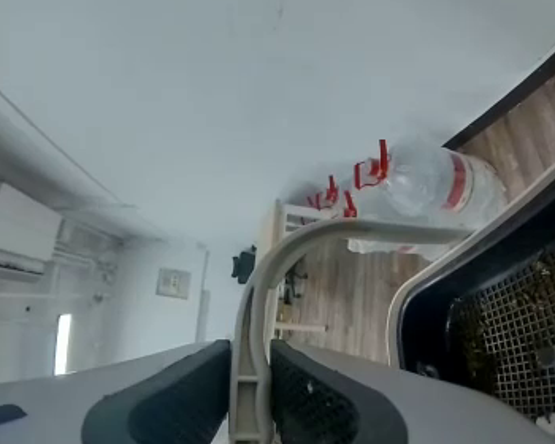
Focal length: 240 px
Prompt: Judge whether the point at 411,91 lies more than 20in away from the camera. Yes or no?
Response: Yes

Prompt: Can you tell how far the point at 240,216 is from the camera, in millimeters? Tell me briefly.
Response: In this image, the depth of the point at 240,216 is roughly 1707mm.

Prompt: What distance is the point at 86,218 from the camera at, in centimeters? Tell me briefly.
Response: The point at 86,218 lies at roughly 184cm from the camera.

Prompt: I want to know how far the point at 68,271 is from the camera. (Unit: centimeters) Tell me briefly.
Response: The point at 68,271 appears at a camera distance of 177cm.

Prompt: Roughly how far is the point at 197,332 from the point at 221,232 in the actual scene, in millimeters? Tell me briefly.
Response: Going straight from the point at 197,332 to the point at 221,232 covers 1507mm.

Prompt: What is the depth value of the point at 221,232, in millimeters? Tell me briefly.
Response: Relative to the camera, the point at 221,232 sits at a depth of 2123mm.

